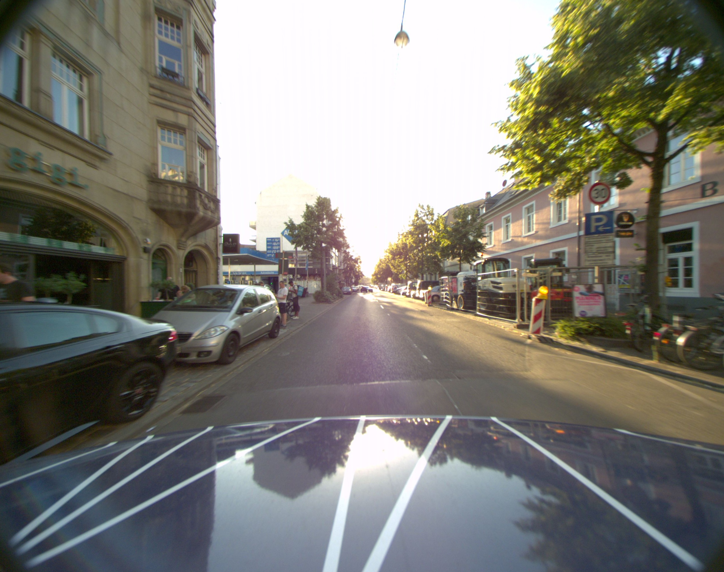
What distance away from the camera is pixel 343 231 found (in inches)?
916

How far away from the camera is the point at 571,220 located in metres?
15.1

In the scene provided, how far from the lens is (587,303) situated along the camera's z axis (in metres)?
6.69

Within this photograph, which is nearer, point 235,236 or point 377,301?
point 235,236

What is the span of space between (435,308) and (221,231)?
43.7ft

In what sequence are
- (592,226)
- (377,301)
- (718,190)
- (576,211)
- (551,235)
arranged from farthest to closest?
(377,301)
(551,235)
(576,211)
(718,190)
(592,226)

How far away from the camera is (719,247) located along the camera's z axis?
8.79 metres

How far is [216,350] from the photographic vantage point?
4644 mm

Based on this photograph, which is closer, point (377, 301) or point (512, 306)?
point (512, 306)

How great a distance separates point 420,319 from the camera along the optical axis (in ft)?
38.9

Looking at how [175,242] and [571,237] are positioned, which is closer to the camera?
[175,242]

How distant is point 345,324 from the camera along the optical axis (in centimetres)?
1102

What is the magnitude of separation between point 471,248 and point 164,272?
17460mm

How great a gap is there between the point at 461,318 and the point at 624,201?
9377mm

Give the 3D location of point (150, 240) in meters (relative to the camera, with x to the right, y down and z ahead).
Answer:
(-7.24, -1.64, 8.63)

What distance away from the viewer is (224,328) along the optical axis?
16.5ft

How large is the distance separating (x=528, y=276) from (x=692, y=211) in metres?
7.28

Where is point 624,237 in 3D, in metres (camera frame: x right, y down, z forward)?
(11.81, -2.31, 11.47)

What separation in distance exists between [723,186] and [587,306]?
25.4 feet

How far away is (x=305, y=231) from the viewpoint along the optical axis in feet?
67.9

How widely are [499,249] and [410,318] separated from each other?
52.1ft

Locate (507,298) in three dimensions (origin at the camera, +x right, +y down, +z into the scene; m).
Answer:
(6.08, 0.43, 10.73)

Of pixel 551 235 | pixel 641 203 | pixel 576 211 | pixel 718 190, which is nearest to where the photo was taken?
pixel 718 190
